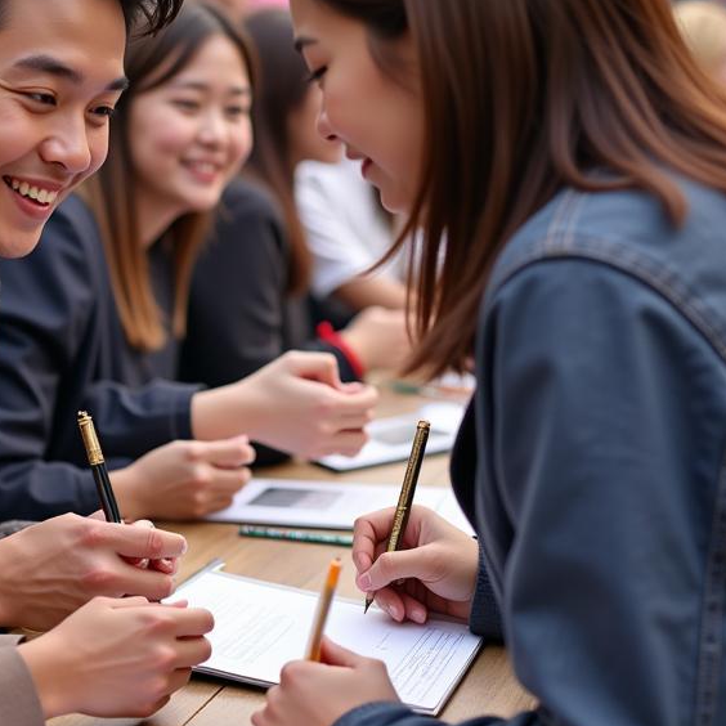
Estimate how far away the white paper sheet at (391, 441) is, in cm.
280.7
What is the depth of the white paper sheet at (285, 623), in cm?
170.0
